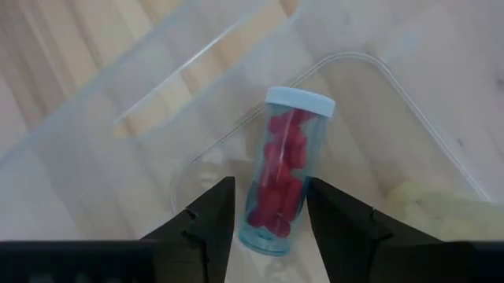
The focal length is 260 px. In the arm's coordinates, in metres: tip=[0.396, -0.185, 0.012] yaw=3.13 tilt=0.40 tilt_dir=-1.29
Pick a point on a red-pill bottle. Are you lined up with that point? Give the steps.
Red-pill bottle: pixel (284, 170)
Spot straight below the gripper: (274, 186)
Error right in the image: about 0.004 m
Error up in the image: about 0.008 m
Image right, in the arm's axes = (cos(yaw), sin(yaw)) = (cos(3.13), sin(3.13)) = (-1.000, 0.012)
Image up, in the arm's axes = (-sin(yaw), cos(yaw)) = (-0.012, -1.000)
Move = error right * image right + error up * image up = 0.004 * (-1.000, 0.012) + 0.008 * (-0.012, -1.000) = (-0.004, -0.008) m
Goal = tip + move = (0.396, -0.185) + (-0.004, -0.008) = (0.392, -0.193) m
Length of the move = sqrt((-0.004)^2 + (-0.008)^2) = 0.009 m
Lined up (within 0.02 m)? 0.009 < 0.02, so yes
